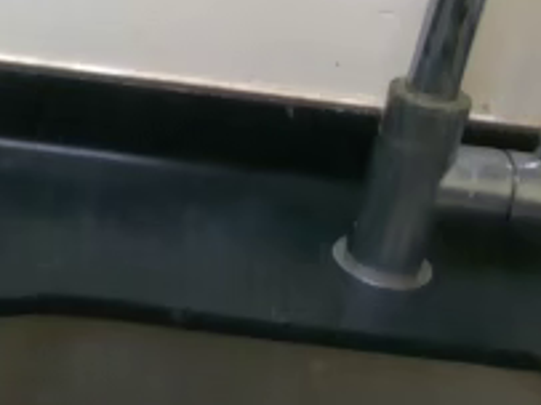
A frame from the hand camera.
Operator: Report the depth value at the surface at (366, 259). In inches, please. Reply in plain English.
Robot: The scene depth at the surface at (366, 259) is 17.6 inches.
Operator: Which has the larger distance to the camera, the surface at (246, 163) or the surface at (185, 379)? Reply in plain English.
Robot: Ranking the surface at (246, 163) and the surface at (185, 379) by depth, the farther comes out as the surface at (246, 163).
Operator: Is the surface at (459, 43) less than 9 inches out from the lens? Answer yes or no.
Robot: no
